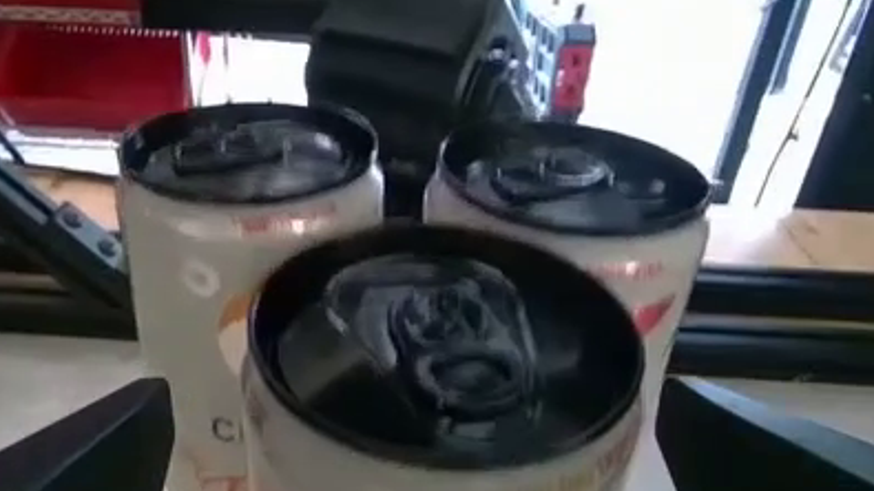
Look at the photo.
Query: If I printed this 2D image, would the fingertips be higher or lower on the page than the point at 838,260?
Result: lower
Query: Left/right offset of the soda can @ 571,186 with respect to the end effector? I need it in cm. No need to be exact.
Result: right by 3 centimeters
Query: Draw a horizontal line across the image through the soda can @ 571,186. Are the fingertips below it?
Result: yes
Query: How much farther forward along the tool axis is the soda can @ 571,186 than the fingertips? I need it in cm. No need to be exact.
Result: 4 centimeters
